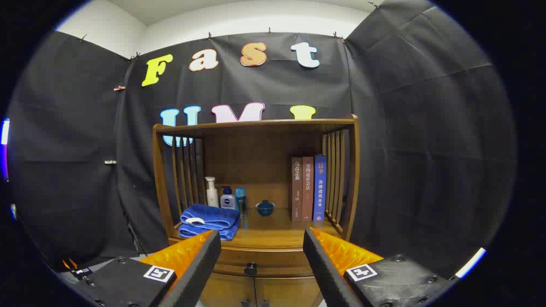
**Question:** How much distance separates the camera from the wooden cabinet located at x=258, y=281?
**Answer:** 0.43 metres

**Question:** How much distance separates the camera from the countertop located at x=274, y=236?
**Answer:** 0.50 metres

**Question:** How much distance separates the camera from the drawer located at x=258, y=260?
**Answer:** 0.43 metres

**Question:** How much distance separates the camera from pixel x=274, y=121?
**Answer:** 0.43 metres

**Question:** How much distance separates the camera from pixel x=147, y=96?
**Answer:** 1.08 metres

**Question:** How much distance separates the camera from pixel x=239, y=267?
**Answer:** 0.44 metres

